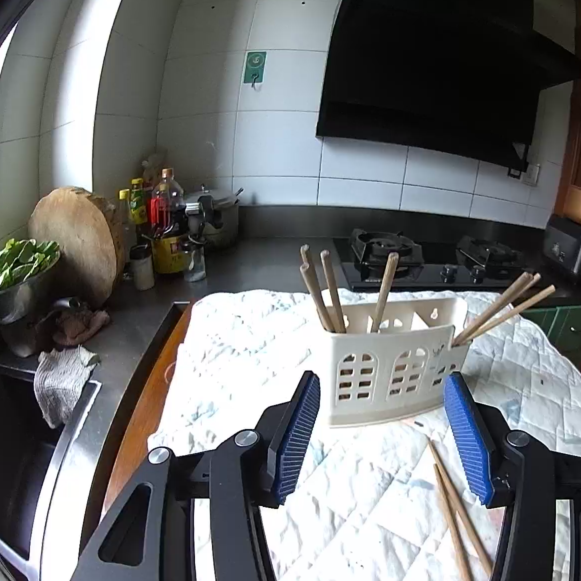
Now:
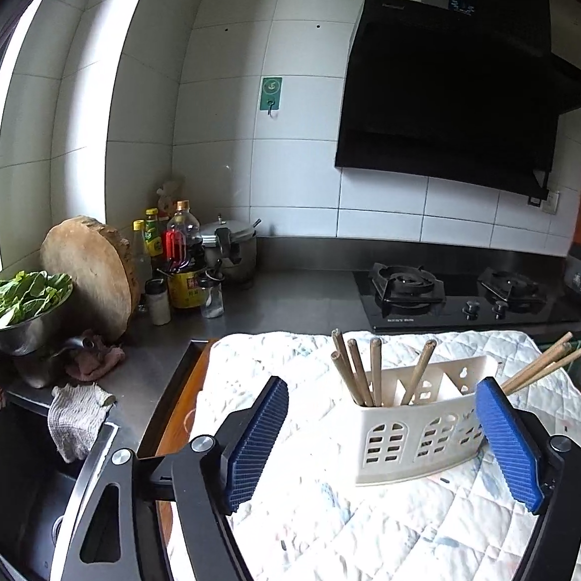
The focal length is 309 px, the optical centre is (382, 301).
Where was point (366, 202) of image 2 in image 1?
[346, 171]
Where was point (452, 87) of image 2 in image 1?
[433, 61]
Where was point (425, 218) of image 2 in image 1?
[405, 187]
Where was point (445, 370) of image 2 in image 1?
[416, 309]
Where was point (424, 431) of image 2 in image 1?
[395, 365]
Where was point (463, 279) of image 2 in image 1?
[443, 247]
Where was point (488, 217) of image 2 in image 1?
[467, 187]
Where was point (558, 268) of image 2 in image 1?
[538, 240]
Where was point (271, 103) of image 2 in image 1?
[255, 76]
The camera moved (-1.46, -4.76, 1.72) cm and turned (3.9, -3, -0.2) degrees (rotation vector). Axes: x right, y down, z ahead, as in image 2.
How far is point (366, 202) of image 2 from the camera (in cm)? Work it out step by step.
In image 1: (346, 171)
Lens distortion: too large to triangulate
Depth ≈ 109.0 cm
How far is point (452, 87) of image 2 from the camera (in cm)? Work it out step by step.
In image 1: (433, 61)
Lens distortion: too large to triangulate
Depth ≈ 87.4 cm
